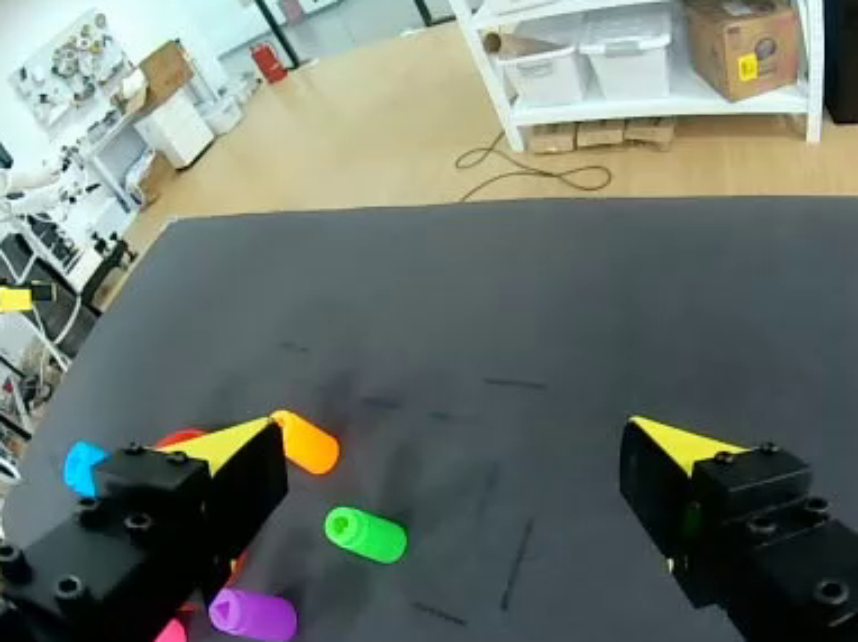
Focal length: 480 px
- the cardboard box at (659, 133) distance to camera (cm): 142
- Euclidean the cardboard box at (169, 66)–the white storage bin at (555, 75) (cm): 374
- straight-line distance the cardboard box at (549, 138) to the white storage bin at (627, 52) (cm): 45
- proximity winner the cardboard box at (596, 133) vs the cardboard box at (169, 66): cardboard box at (596, 133)
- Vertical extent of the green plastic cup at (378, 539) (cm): 5
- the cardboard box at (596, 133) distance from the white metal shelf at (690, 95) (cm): 36
